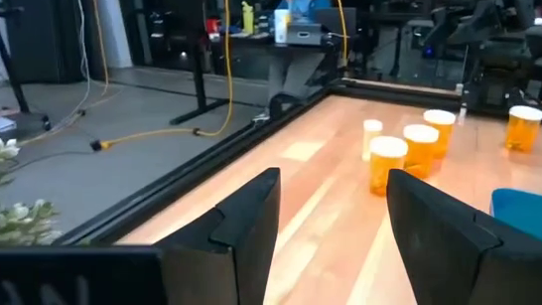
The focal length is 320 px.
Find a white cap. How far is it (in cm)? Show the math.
Location: (423, 134)
Endpoints: (403, 133), (438, 133)
Apparent span = 438 - 403 = 35 px
True span ≈ 4.6 cm
Distance = focal length × true span / apparent span = 320 × 4.6 / 35 = 42.1 cm
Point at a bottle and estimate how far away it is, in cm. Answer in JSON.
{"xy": [248, 11], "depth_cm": 239.9}
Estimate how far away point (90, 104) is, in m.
3.439
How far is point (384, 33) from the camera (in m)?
3.200
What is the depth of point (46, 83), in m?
4.000
